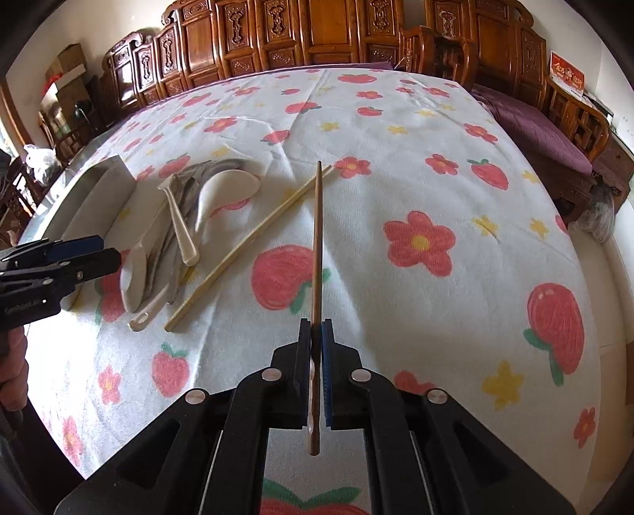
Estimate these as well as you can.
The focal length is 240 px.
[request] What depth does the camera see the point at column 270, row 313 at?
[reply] 14.8 centimetres.
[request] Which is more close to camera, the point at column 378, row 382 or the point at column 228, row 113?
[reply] The point at column 378, row 382.
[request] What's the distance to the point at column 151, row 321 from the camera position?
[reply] 14.4 centimetres.
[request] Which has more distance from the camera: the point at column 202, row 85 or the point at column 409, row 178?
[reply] The point at column 202, row 85.
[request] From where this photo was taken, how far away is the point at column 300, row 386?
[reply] 7.6 centimetres.
